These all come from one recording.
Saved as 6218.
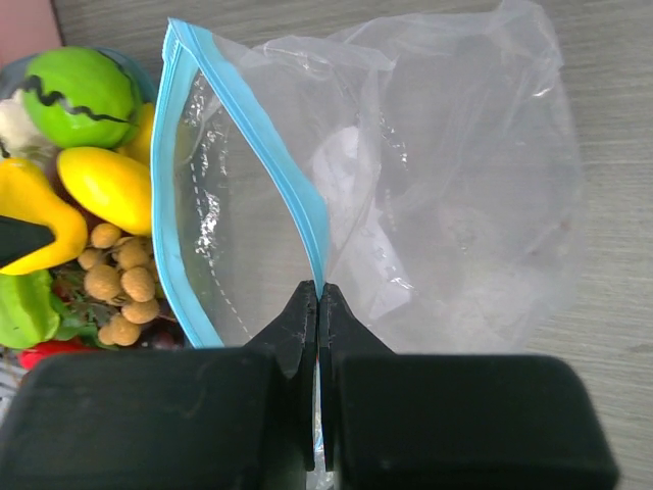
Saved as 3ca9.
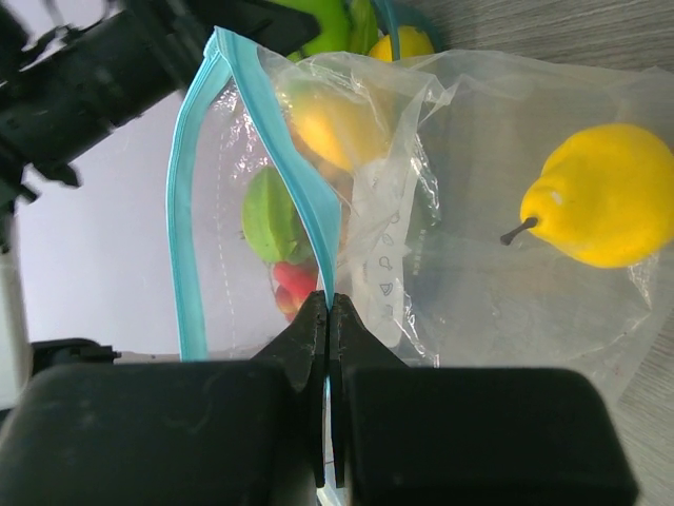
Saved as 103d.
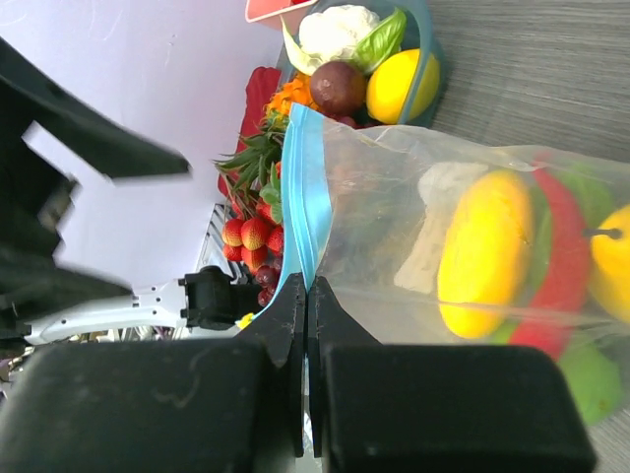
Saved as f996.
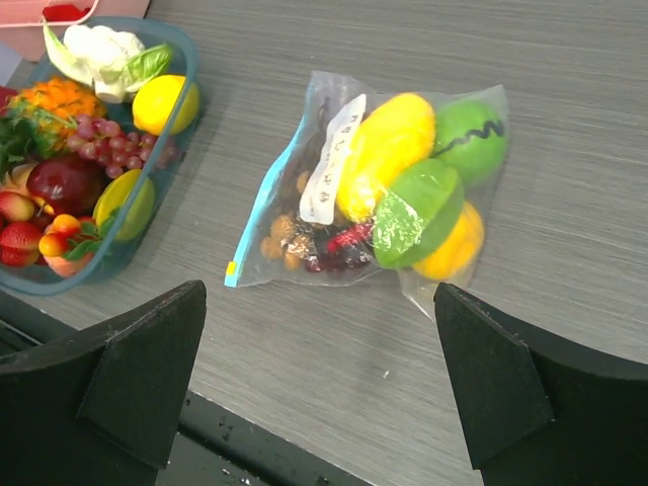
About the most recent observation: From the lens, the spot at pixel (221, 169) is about 19.8 inches away.
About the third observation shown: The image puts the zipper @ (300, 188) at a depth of 5.7 inches.
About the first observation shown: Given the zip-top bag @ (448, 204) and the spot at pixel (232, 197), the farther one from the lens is the spot at pixel (232, 197).
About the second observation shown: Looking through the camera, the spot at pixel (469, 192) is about 13.5 inches away.
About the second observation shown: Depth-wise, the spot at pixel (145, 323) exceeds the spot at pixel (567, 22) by 20.2 inches.
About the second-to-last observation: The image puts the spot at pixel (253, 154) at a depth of 19.3 inches.
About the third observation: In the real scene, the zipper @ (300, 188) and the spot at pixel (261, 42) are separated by 27.5 inches, point to point.
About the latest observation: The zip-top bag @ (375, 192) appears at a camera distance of 12.6 inches.
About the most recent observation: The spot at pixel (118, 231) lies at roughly 16.9 inches from the camera.
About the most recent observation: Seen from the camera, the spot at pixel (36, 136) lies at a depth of 18.3 inches.
